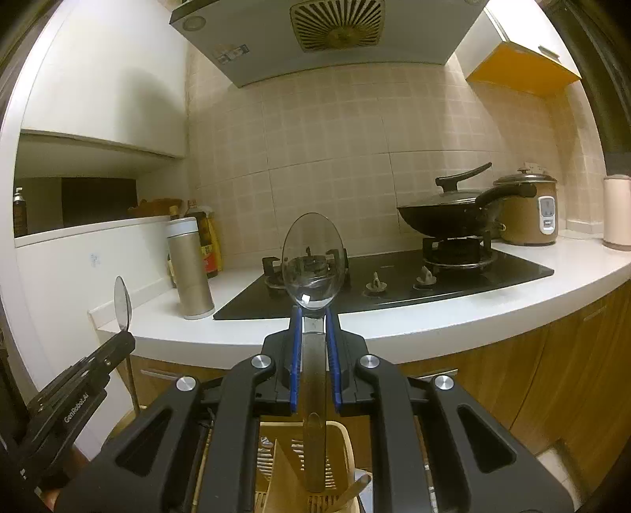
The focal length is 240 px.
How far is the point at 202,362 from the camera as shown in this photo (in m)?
0.35

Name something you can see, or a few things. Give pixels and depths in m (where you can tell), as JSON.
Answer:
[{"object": "rice cooker", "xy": [529, 213]}, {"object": "tall beige flask", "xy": [189, 268], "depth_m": 0.435}, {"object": "beige utensil holder", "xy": [339, 434], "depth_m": 0.126}, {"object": "lidded black wok", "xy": [446, 217], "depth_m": 0.488}, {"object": "black gas hob", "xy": [394, 284], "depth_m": 0.473}]

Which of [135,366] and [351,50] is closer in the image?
[135,366]

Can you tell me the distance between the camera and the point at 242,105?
821mm

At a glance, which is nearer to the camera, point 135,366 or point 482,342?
point 482,342

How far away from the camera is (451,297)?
1.212 ft

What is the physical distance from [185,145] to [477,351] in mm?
1173

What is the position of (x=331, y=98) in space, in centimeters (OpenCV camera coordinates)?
(6.6, -60.1, 77.9)

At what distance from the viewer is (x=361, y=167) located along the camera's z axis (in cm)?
82.0

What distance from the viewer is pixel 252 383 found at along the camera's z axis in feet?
0.22

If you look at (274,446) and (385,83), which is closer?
(274,446)

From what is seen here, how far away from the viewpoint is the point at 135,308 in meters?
0.54

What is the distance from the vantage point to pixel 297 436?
0.444 ft

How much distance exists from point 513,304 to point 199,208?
0.95 m

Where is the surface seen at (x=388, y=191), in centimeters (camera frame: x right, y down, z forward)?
(26.6, -23.5, 82.3)

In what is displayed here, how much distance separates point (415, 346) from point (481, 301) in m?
0.15

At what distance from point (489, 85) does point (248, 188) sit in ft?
3.83

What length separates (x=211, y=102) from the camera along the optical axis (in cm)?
83.0
